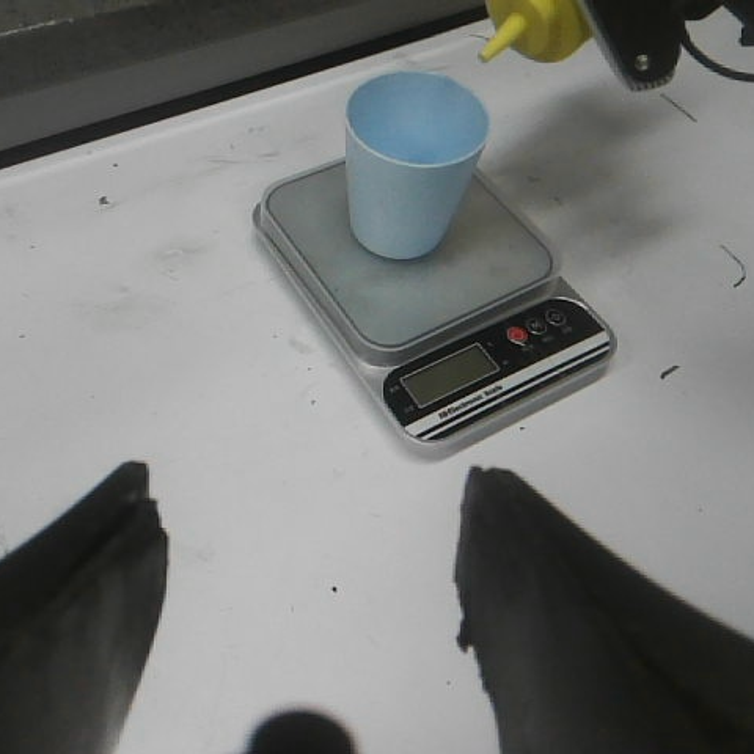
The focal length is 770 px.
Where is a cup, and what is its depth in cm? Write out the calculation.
Location: (417, 126)
Edge pixels: (417, 73), (417, 256)
Apparent size = 256 − 73 = 183 px
Physical size ≈ 9.9 cm
Depth = focal length × physical size ÷ apparent size = 770 × 9.9 ÷ 183 = 41.7 cm
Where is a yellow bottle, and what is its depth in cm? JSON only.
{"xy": [545, 30], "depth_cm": 38.1}
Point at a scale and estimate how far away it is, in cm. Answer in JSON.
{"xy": [468, 336], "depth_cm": 43.6}
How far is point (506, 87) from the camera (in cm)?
61.7
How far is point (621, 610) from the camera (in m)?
0.078
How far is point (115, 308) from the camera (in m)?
0.465
